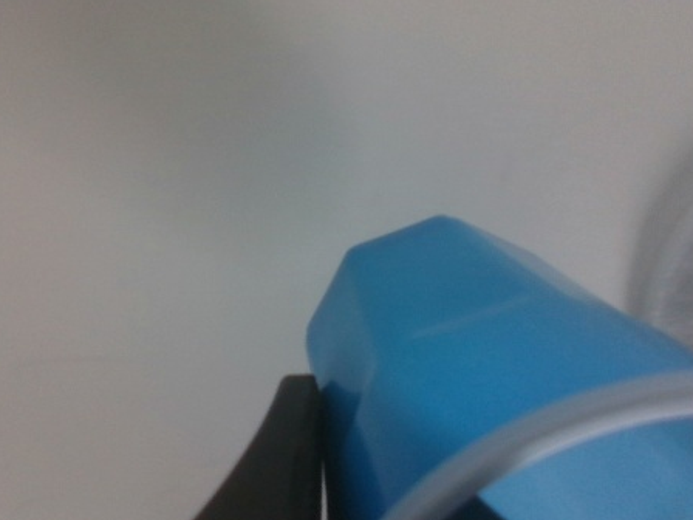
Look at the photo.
[INFO] measured depth of pixel (x=149, y=401) (millimeters): 177
[INFO] depth reading for pixel (x=517, y=304) (millimeters): 168
[INFO] greater camera distance (pixel (x=218, y=496), pixel (x=539, y=54)): pixel (x=539, y=54)
[INFO] depth of pixel (x=105, y=104) (millimeters): 153
[INFO] distance pixel (x=218, y=496) to pixel (x=105, y=104) (millimeters): 102
[INFO] range to pixel (x=659, y=472) (millimeters): 174
